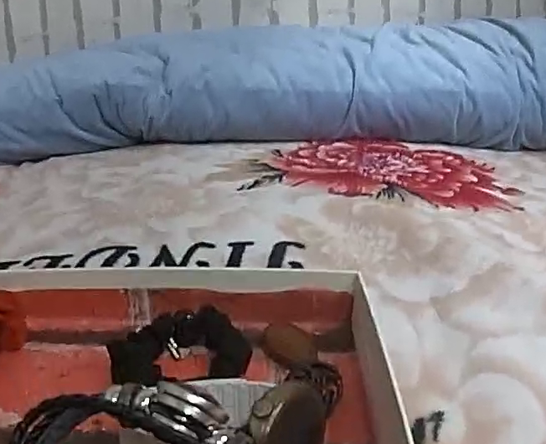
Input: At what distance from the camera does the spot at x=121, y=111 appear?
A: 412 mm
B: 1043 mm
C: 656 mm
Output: C
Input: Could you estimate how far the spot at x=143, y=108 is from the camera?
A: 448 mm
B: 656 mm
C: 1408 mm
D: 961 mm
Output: B
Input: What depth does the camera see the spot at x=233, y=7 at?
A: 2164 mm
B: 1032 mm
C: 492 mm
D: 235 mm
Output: B
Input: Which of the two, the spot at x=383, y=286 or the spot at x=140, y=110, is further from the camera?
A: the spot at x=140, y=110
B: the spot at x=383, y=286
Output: A
